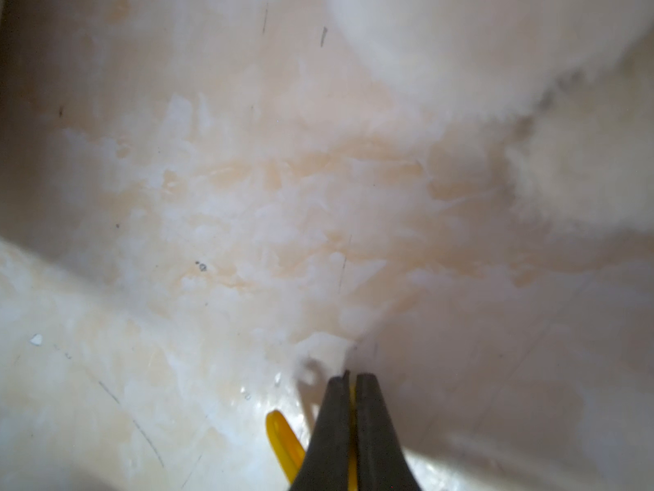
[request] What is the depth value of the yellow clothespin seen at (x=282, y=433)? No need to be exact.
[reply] Close to 9cm.
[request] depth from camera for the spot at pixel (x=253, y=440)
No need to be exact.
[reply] Around 11cm.
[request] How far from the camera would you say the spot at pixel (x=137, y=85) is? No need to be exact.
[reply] It's about 12cm away.
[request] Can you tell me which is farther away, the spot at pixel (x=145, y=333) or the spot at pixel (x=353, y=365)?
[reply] The spot at pixel (x=145, y=333) is more distant.
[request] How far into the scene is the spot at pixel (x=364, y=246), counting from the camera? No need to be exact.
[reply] Roughly 10cm.
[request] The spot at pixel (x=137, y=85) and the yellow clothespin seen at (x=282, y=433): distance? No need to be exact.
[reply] My estimate is 14cm.
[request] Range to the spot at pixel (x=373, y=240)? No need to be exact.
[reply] Somewhere near 10cm.
